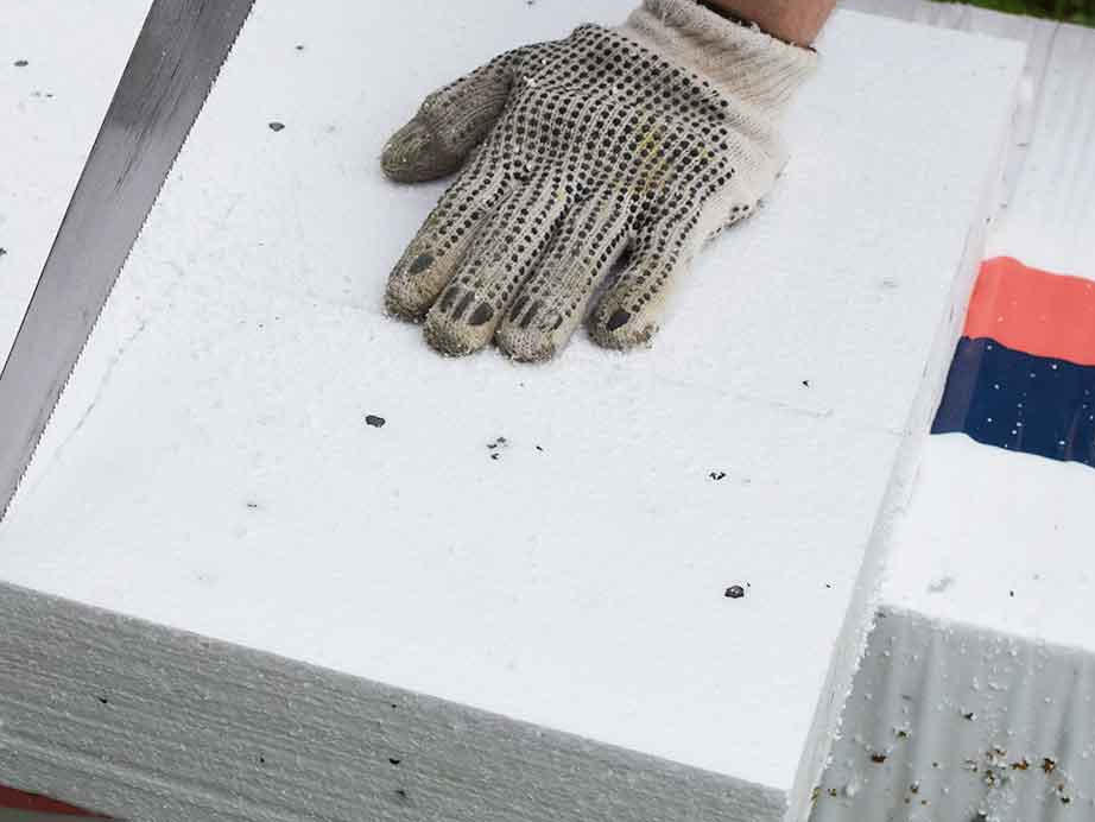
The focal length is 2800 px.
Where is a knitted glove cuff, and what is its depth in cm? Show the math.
Position in the image: (722, 54)
Opposite edges: (638, 7), (793, 94)
Span in pixels = sqrt((793 - 638)^2 + (94 - 7)^2) = 178 px
Physical span: about 7.8 cm
Distance = focal length * physical span / span in pixels = 2800 * 7.8 / 178 = 122.7 cm
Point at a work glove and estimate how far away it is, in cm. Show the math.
Position in the image: (588, 175)
Opposite edges: (396, 314), (777, 39)
Span in pixels = sqrt((777 - 396)^2 + (314 - 39)^2) = 470 px
Physical span: about 20.1 cm
Distance = focal length * physical span / span in pixels = 2800 * 20.1 / 470 = 119.7 cm
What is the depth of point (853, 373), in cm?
114.6
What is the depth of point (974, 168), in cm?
125.3
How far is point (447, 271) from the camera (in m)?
1.170
